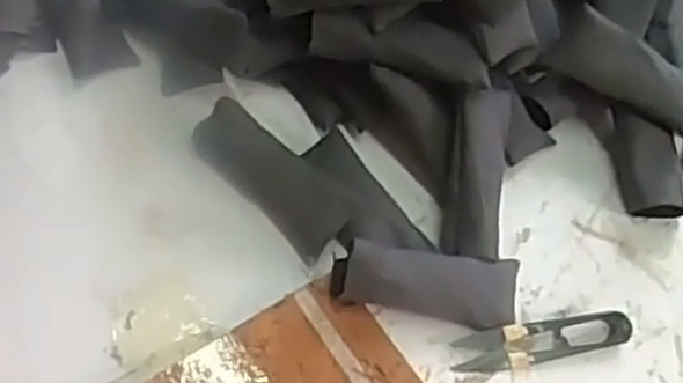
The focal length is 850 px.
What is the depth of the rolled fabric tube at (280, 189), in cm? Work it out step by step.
Opposite edges: (211, 112), (337, 237)
True span: about 10.2 cm
Span in the image = sqrt((337 - 211)^2 + (237 - 112)^2) = 177 px
Distance from the camera = focal length * true span / span in the image = 850 * 10.2 / 177 = 49.0 cm
